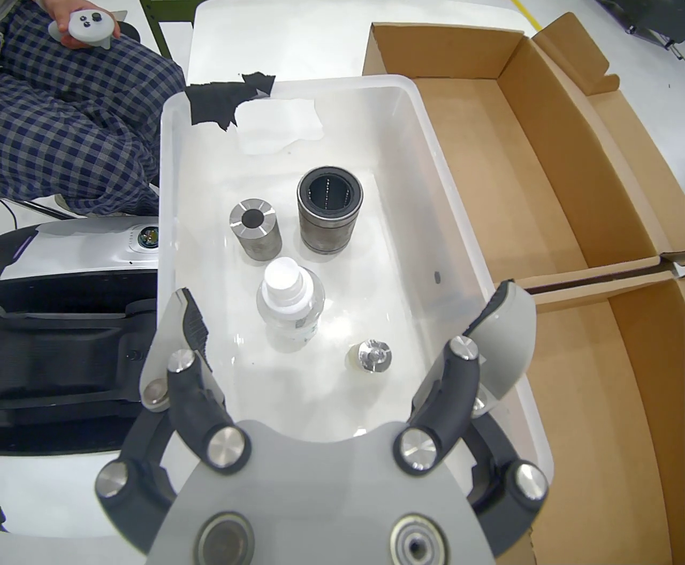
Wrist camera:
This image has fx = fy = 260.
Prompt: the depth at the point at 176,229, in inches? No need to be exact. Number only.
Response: 6

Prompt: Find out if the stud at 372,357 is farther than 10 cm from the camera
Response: yes

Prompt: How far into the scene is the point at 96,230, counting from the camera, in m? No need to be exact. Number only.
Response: 0.48

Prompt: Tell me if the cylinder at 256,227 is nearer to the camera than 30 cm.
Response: yes

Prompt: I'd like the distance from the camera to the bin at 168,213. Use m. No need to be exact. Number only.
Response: 0.15

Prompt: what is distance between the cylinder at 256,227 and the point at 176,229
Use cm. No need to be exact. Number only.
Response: 7

